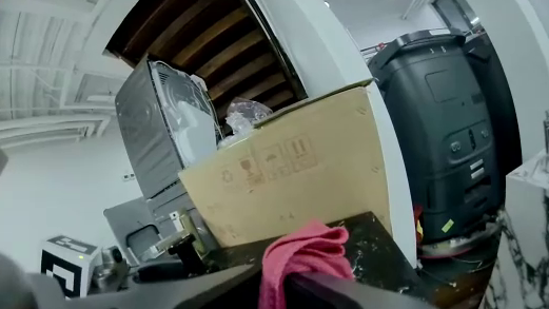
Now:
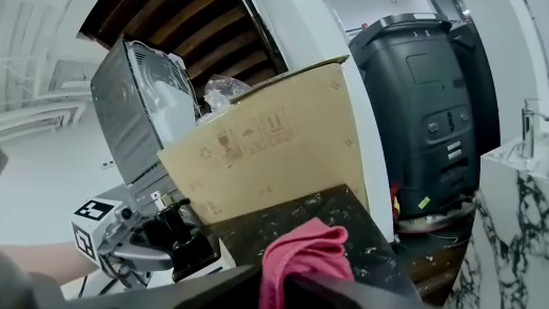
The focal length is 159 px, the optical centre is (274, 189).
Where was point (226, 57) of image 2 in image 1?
[245, 79]
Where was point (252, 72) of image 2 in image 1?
[270, 94]
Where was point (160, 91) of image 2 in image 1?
[183, 111]
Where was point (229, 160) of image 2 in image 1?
[250, 185]
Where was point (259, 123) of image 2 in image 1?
[283, 149]
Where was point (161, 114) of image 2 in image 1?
[183, 134]
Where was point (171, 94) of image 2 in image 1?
[193, 114]
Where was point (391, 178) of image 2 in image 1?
[414, 201]
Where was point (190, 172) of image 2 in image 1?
[210, 194]
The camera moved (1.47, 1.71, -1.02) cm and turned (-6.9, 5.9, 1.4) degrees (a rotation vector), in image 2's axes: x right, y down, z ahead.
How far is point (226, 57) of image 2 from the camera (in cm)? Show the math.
In image 1: (245, 79)
Lens distortion: too large to triangulate
Depth by eye ≈ 140.5 cm
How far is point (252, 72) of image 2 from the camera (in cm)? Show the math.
In image 1: (270, 94)
Lens distortion: too large to triangulate
Depth by eye ≈ 175.5 cm
